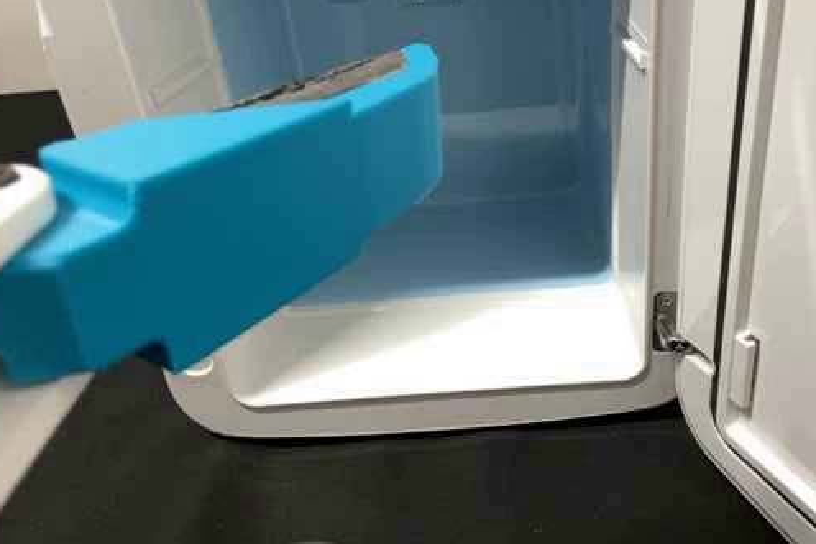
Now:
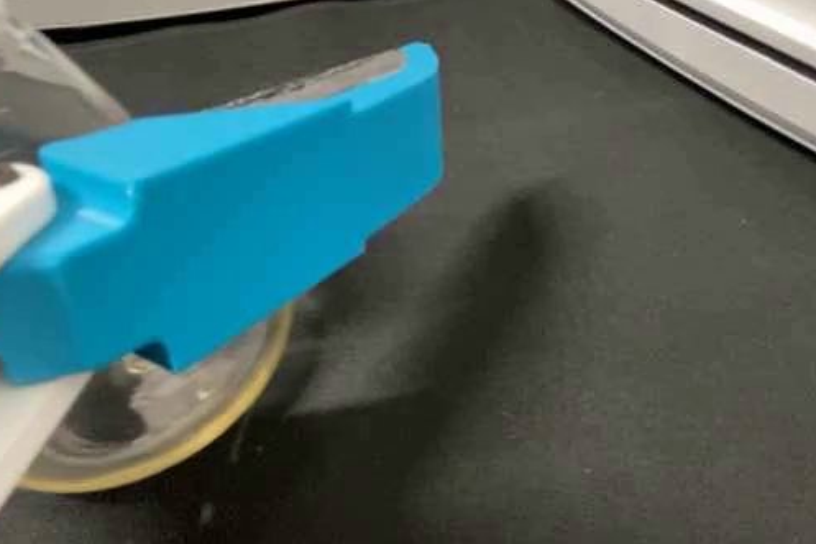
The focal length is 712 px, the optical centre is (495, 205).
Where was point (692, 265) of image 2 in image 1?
out of view
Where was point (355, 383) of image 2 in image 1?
out of view
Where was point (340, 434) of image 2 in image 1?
out of view
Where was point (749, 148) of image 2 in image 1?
out of view
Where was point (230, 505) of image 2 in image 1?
out of view
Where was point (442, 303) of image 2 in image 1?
out of view
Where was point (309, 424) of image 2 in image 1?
out of view
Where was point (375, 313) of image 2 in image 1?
out of view
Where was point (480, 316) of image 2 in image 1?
out of view
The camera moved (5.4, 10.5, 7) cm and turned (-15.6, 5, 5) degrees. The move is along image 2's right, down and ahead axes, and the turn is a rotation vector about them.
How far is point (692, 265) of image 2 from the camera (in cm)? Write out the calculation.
Match in image 1: out of view, so can't triangulate
Depth by eye ≈ 20.0 cm
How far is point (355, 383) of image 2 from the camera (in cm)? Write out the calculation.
Match in image 1: out of view, so can't triangulate
Depth by eye ≈ 18.4 cm
